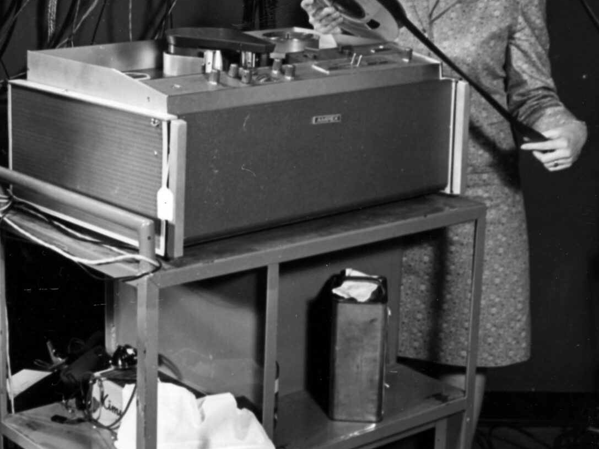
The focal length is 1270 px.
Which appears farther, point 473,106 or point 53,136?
point 473,106

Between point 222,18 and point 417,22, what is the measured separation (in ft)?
2.53

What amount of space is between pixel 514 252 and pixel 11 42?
4.90ft

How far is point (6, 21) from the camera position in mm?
3411

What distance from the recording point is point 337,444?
7.61 ft

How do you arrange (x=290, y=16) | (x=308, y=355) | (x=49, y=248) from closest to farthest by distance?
(x=49, y=248), (x=308, y=355), (x=290, y=16)

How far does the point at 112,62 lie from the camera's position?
7.36 feet

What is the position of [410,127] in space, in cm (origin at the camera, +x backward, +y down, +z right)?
(-238, -18, 21)

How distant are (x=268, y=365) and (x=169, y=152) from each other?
464mm

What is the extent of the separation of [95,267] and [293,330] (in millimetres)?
580

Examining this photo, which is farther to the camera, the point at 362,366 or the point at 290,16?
the point at 290,16

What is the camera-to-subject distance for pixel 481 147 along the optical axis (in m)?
2.87

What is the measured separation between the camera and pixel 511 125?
2851 mm

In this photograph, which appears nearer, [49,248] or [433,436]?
[49,248]

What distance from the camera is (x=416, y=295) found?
9.34 feet

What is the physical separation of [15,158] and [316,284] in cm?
63

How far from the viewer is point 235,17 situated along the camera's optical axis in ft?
11.3

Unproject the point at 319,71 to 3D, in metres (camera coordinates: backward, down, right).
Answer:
(-2.22, -0.27, 0.04)

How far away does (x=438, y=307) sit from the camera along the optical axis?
2.83 metres

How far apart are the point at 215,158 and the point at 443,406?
78cm

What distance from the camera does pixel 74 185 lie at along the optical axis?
87.0 inches

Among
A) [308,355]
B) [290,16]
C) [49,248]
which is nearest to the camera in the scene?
[49,248]

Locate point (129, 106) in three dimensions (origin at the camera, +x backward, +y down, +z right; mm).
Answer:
(-2037, -189, -273)
